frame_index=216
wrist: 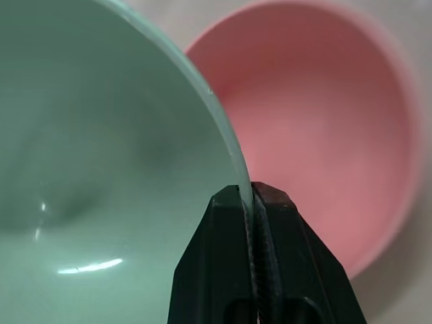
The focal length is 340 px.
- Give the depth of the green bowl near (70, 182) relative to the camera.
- 13.2 cm
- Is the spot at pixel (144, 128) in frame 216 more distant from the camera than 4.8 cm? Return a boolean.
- true
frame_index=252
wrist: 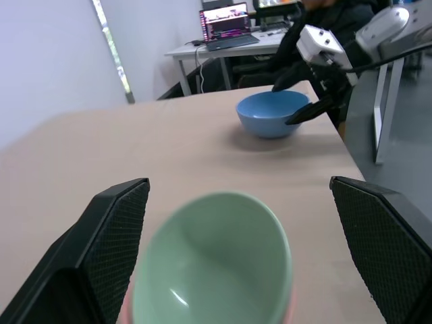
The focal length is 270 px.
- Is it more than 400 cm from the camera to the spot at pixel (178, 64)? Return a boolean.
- false
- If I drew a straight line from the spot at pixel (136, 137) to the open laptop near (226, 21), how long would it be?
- 105.1 cm
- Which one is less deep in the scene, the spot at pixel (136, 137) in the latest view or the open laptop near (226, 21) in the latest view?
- the spot at pixel (136, 137) in the latest view
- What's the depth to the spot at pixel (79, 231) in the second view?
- 6.4 cm
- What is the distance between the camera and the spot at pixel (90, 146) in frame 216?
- 12.4 cm
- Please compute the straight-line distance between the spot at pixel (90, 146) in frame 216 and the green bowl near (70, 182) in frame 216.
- 2.0 cm
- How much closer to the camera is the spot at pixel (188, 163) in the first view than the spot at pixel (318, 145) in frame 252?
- 30.3 cm
